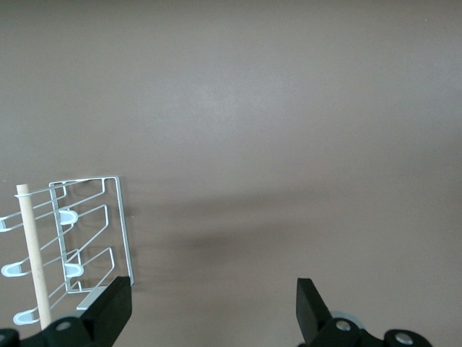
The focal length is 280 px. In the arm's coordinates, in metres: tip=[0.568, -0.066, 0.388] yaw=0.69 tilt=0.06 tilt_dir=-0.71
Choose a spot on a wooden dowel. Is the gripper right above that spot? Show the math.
Wooden dowel: at (23, 188)
Spot straight below the gripper: (226, 179)
Error right in the picture ≈ -0.272 m
Error up in the picture ≈ 0.019 m (measured parallel to the ground, though from here the point appears below the landing spot)
Picture right, in the arm's axes = (cos(yaw), sin(yaw)) = (cos(0.69), sin(0.69)) = (0.771, 0.637)
Picture up, in the arm's axes = (-sin(yaw), cos(yaw)) = (-0.637, 0.771)
Move = error right · picture right + error up · picture up = -0.272 · (0.771, 0.637) + 0.019 · (-0.637, 0.771) = (-0.222, -0.159) m
Target = tip + move = (0.568, -0.066) + (-0.222, -0.159) = (0.346, -0.225) m
Length of the move = √((-0.222)² + (-0.159)²) = 0.273 m
Lined up (within 0.02 m)? 0.273 ≥ 0.02, so no
